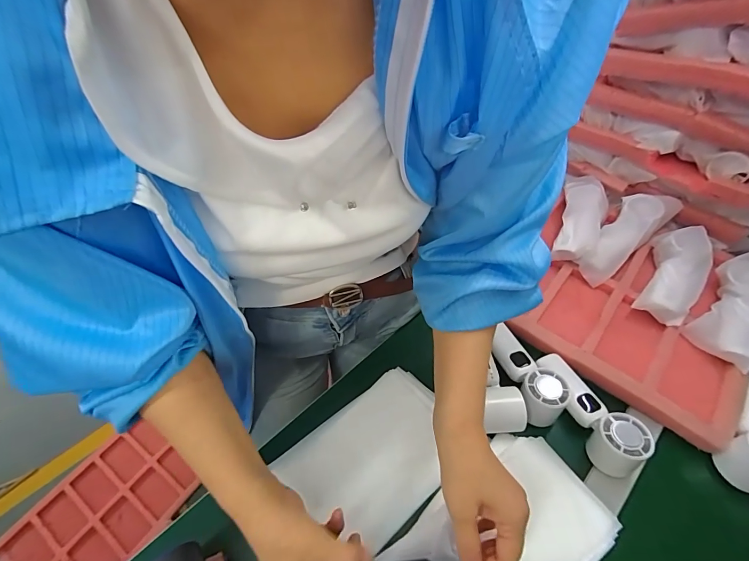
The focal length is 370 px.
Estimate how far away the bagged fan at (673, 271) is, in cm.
56.9
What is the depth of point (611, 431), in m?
0.443
